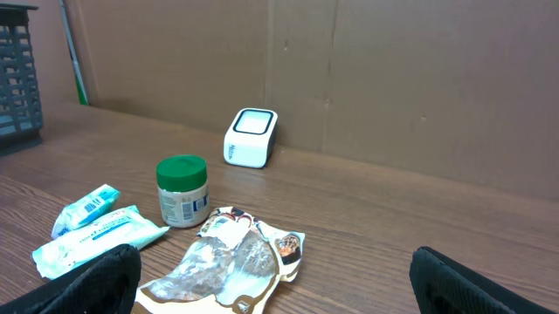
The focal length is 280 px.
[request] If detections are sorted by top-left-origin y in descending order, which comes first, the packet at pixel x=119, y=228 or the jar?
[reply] the packet
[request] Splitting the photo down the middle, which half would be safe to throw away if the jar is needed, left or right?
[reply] right
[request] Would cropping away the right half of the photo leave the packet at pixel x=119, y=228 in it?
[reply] yes
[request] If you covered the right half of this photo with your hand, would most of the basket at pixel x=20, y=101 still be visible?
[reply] yes
